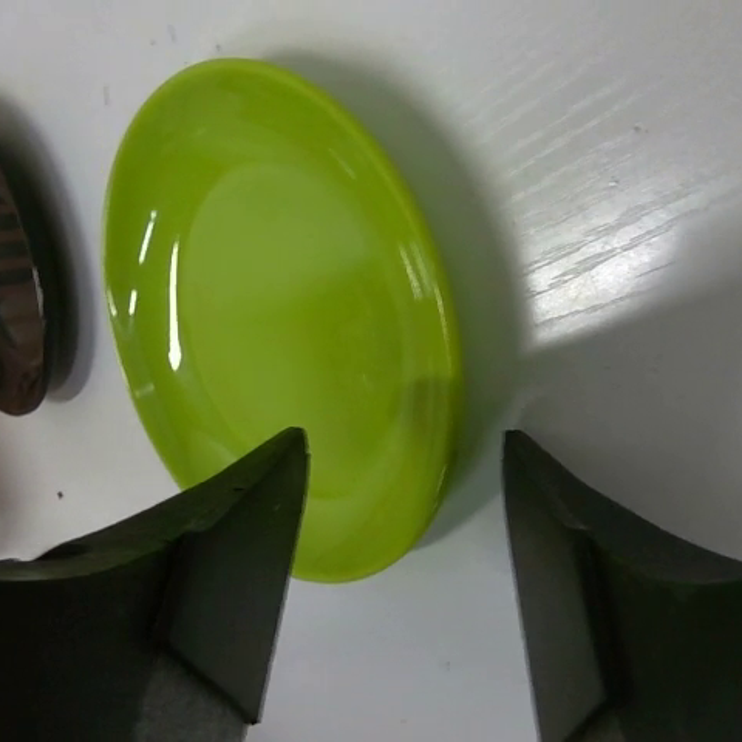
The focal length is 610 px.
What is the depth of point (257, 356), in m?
0.193
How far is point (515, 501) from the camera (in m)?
0.132
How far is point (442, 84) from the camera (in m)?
0.136
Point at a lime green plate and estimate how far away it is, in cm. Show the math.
Position in the image: (277, 285)
Edges: (200, 63), (364, 574)
Apparent size = sqrt((364 - 200)^2 + (574 - 63)^2) = 537 px
Physical size: about 14.5 cm
Distance from the camera = focal length * physical size / apparent size = 610 * 14.5 / 537 = 16.5 cm
